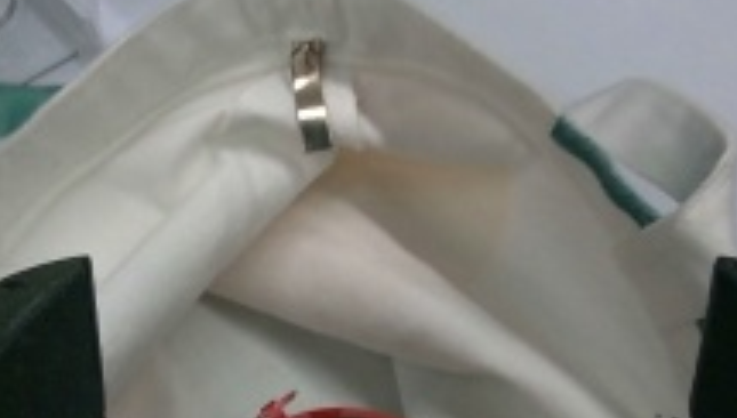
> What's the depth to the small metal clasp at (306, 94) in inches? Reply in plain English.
Seen from the camera, the small metal clasp at (306, 94) lies at a depth of 8.1 inches.
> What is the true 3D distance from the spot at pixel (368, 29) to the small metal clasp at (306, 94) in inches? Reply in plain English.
A string stretched from the spot at pixel (368, 29) to the small metal clasp at (306, 94) would measure 1.0 inches.
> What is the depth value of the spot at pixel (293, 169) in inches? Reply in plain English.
Looking through the camera, the spot at pixel (293, 169) is about 8.3 inches away.
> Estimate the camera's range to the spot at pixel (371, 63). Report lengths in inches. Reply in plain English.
The spot at pixel (371, 63) has a depth from the camera of 8.1 inches.
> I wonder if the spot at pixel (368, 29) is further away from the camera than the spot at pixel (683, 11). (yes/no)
no
